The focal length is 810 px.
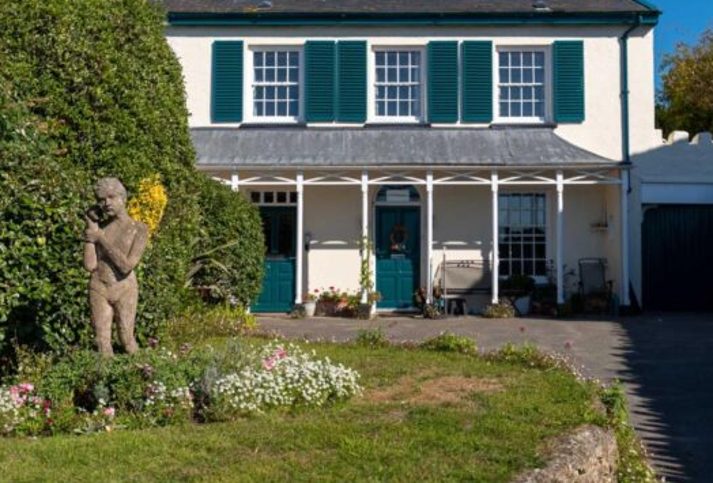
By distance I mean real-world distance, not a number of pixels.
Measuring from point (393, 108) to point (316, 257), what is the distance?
11.9ft

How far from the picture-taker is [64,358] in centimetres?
737

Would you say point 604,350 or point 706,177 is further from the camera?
point 706,177

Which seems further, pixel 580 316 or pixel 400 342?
pixel 580 316

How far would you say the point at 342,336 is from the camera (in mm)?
12591

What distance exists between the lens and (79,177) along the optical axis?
7.84 metres

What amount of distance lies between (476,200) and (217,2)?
7.37 m

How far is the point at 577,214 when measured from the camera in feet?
55.7

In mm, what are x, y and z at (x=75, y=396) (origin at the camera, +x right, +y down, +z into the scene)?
(-2143, 1183, 6278)

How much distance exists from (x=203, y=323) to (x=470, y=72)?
883 centimetres

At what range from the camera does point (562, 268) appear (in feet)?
53.2

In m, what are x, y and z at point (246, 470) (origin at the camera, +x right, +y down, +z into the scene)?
(-0.63, 1.31, 4.69)

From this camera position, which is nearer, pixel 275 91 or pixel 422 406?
pixel 422 406

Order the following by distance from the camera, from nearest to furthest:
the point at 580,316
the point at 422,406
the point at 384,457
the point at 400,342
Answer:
the point at 384,457 → the point at 422,406 → the point at 400,342 → the point at 580,316

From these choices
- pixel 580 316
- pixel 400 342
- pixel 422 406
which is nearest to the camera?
pixel 422 406

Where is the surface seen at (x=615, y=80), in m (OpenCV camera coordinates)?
(5.43, -3.36, 16.78)

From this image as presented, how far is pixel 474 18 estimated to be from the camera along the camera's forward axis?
16.9 m

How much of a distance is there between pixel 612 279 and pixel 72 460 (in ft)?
44.4

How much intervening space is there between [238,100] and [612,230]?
8.28 metres

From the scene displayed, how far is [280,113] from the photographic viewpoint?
17439 millimetres

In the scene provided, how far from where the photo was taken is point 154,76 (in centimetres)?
942

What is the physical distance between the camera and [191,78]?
17283mm

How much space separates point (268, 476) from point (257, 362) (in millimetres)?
2456
